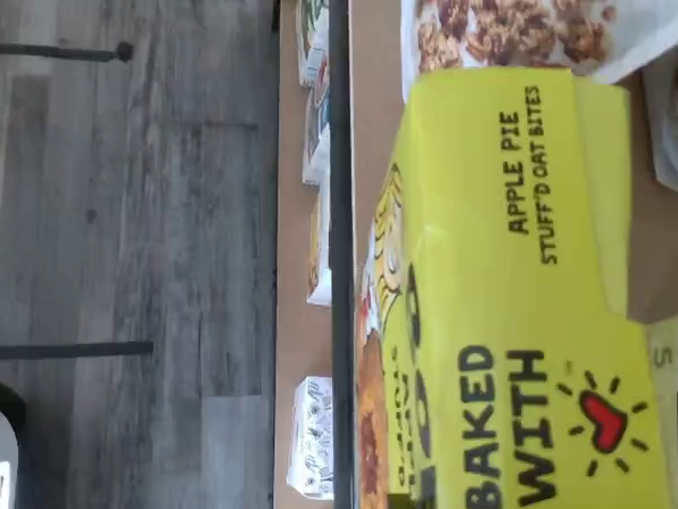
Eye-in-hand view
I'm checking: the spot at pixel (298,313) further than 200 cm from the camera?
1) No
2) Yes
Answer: 1
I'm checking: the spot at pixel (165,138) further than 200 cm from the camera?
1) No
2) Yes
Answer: 1
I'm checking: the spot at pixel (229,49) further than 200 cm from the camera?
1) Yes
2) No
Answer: 2
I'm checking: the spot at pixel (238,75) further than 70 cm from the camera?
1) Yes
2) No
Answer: 1
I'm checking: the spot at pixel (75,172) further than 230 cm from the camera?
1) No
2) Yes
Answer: 1
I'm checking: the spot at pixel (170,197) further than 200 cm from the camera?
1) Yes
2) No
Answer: 2
